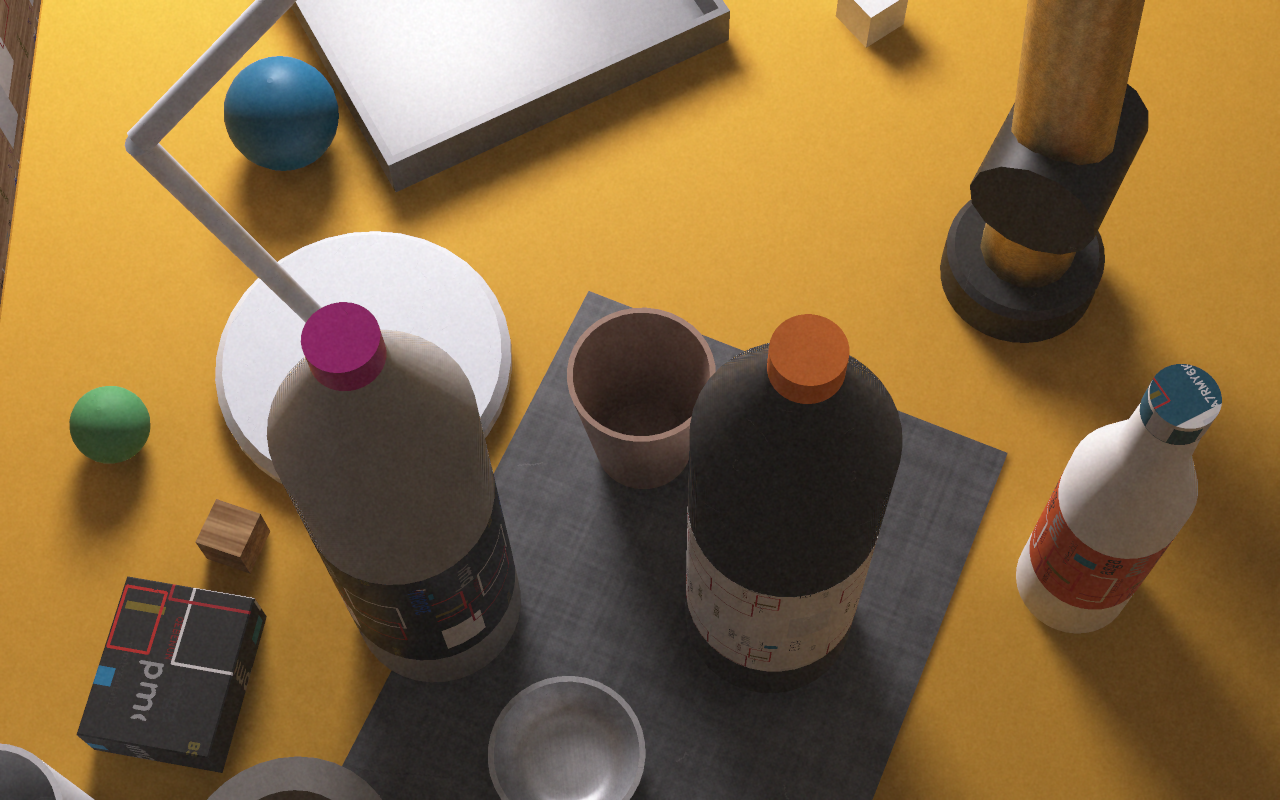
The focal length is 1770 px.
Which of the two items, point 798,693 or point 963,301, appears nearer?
point 798,693

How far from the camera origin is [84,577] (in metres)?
0.96

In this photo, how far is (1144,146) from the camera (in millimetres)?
1064

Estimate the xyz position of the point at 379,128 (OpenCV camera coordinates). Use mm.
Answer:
(-158, -165, 1075)

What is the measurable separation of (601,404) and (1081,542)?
272 mm

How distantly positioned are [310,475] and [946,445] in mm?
405

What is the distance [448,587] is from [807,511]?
0.626ft

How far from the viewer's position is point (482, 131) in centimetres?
105.1

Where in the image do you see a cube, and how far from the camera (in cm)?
(233,536), 93.9 cm

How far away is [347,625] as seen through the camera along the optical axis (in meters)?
0.94

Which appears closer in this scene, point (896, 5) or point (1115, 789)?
point (1115, 789)

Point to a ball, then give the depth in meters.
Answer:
(281,113), 1.012 meters

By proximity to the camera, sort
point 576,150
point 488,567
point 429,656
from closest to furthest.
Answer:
point 488,567 → point 429,656 → point 576,150

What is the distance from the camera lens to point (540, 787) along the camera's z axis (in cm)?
90.0

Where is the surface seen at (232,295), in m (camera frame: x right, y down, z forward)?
(-0.237, -0.061, 1.031)

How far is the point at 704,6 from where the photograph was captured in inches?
43.27

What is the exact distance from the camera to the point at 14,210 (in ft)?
3.47

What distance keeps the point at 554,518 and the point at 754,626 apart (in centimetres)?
17.7

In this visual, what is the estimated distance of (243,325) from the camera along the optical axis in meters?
1.00
